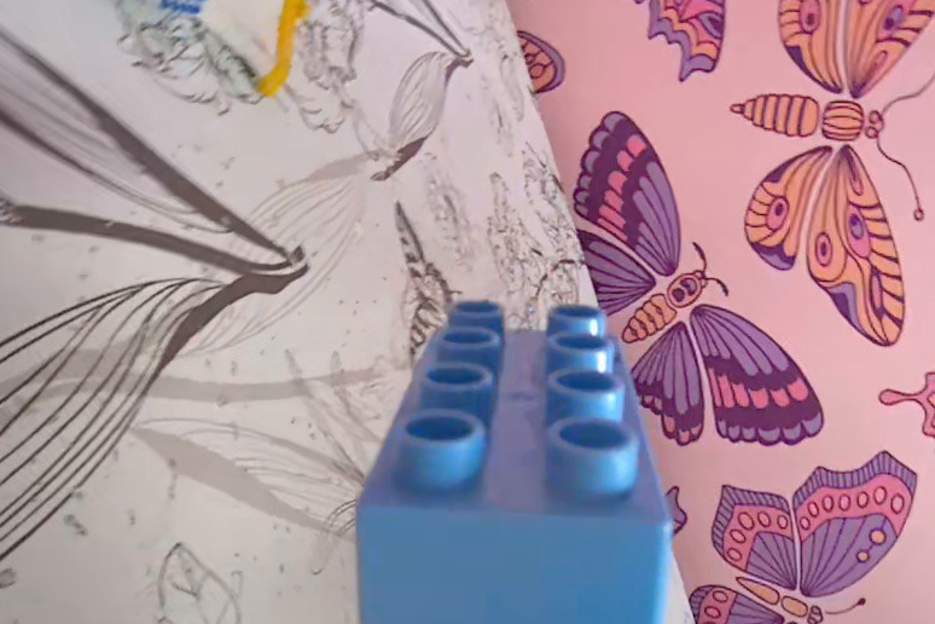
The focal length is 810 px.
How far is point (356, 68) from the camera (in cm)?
40.0
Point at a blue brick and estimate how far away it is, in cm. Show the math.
Pixel: (510, 573)
Endpoints: (360, 571), (668, 574)
Apparent size = sqrt((668 - 360)^2 + (574 - 571)^2) = 308 px
Actual size ≈ 3.1 cm
Distance from the camera = focal length * actual size / apparent size = 810 * 3.1 / 308 = 8.2 cm
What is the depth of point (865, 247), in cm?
69.2
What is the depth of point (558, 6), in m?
0.77
